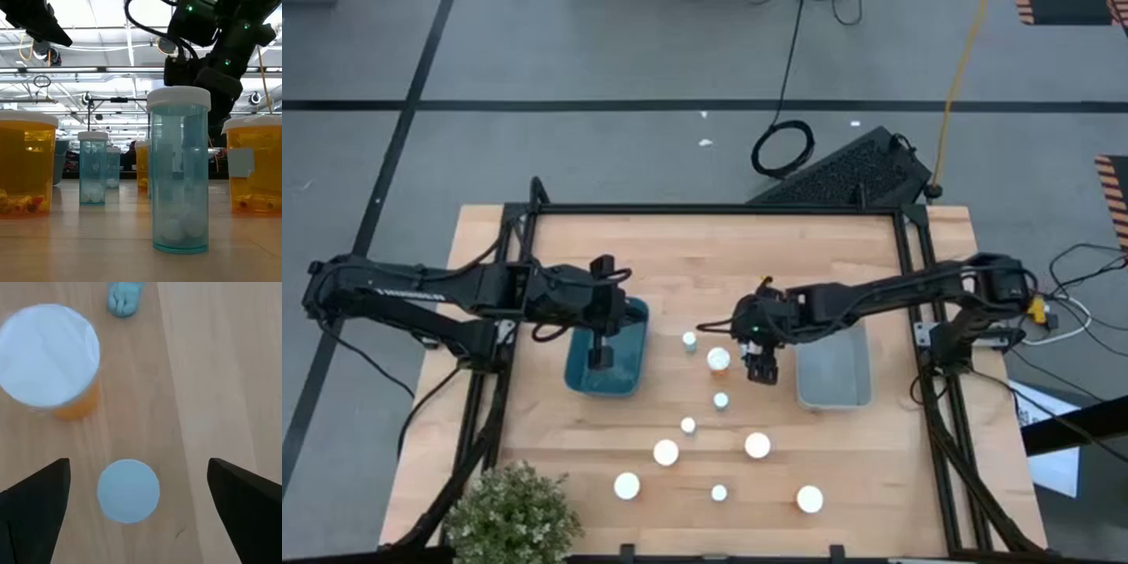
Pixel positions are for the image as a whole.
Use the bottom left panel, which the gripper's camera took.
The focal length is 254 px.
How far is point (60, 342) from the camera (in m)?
0.103
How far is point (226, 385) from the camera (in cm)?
17.0
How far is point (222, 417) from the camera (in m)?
0.168
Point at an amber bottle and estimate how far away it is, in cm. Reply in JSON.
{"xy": [44, 356], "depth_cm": 10.2}
